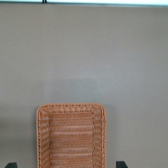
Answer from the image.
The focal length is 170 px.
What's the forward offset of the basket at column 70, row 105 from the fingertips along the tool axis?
Around 17.3in

